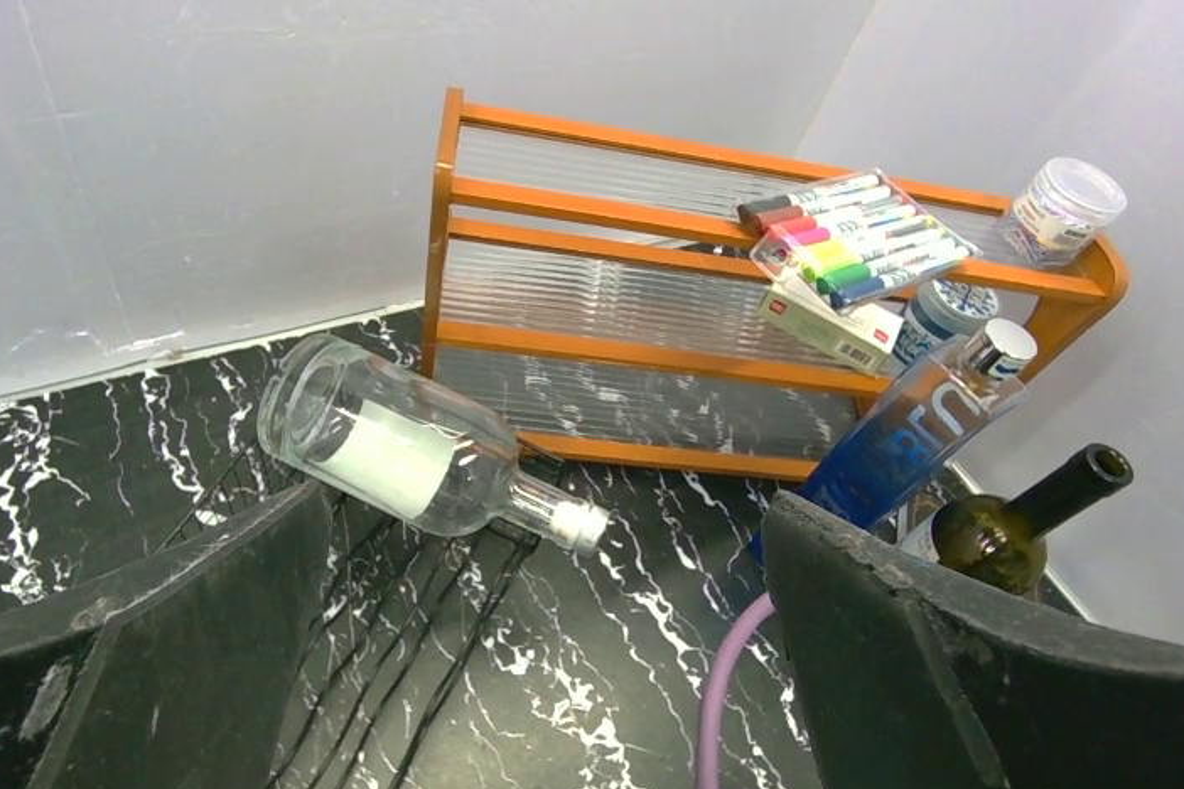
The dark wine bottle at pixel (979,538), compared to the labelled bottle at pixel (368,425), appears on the right side in the image.
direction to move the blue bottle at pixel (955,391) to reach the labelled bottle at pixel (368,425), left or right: left
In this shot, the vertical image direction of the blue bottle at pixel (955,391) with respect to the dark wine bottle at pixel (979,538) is up.
